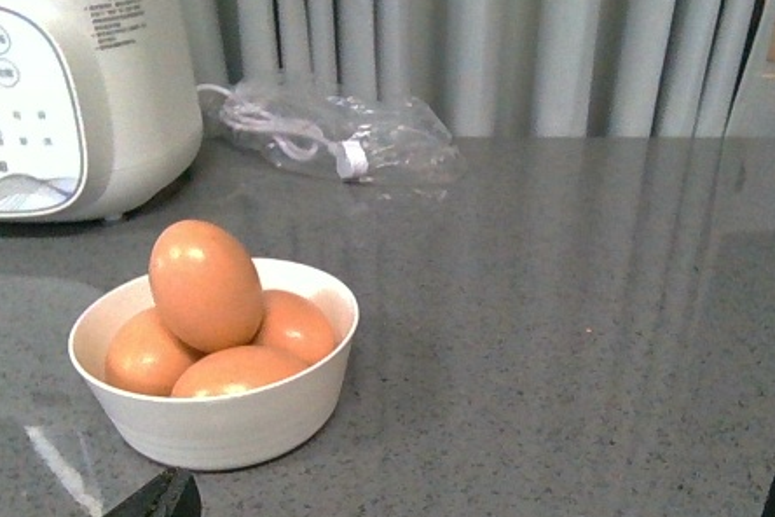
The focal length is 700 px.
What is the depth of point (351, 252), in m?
0.470
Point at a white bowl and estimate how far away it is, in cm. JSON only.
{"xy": [243, 430], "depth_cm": 25.8}
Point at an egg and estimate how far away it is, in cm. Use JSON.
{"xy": [205, 282], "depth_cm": 26.8}
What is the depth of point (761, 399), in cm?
32.6
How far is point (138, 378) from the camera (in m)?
0.280
